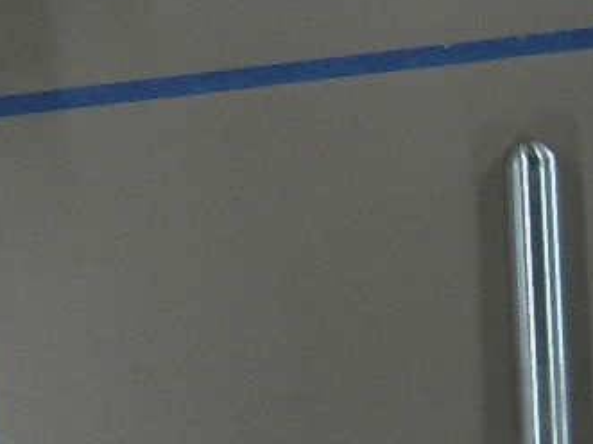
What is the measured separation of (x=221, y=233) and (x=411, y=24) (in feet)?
0.427

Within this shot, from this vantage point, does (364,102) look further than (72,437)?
No

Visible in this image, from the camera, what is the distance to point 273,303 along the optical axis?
0.393 metres

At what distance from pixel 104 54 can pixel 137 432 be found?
18.0 cm

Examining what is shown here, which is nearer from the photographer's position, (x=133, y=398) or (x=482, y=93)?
(x=482, y=93)

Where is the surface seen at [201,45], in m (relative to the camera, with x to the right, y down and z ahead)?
(-0.044, -0.081, 0.380)

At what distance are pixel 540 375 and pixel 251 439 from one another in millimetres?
137

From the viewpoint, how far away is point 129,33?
1.251 feet

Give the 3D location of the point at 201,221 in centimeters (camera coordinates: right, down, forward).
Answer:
(-4.4, -0.1, 39.0)

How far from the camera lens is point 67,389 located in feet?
1.325

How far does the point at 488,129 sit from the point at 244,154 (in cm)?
11.2

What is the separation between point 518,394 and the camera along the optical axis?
1.258 ft

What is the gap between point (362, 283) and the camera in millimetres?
389

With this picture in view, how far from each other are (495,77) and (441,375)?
13.9 centimetres

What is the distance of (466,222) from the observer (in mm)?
382

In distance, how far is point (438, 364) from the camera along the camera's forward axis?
15.40 inches

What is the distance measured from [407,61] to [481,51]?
33 millimetres

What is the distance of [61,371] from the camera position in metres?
0.403

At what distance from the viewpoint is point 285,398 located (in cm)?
39.8

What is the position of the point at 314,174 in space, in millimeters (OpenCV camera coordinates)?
(8, -22, 384)
